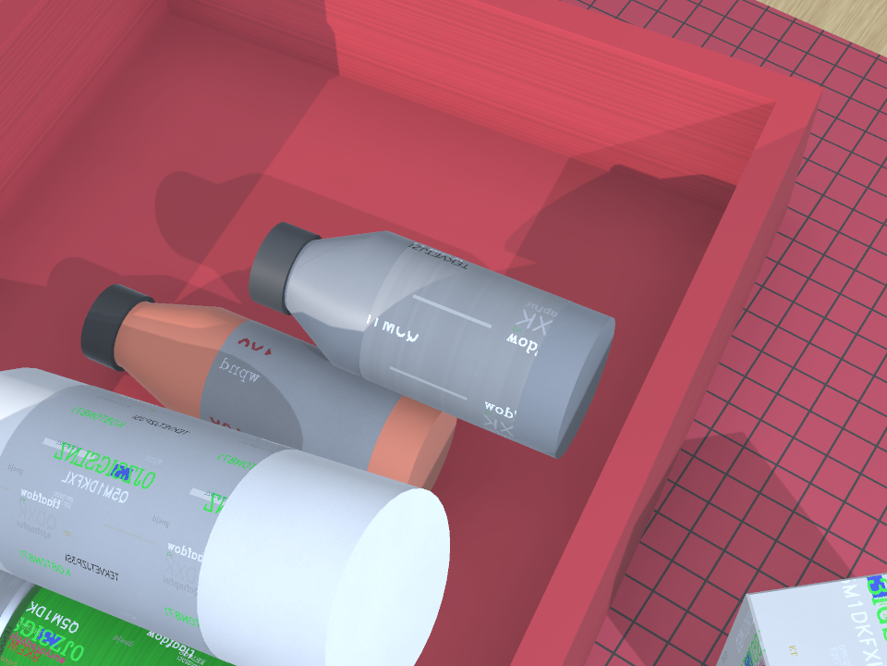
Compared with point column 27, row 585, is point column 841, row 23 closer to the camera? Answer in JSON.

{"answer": false}

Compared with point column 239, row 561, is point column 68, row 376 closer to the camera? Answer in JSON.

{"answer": false}

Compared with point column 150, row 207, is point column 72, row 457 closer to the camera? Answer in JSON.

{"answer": true}

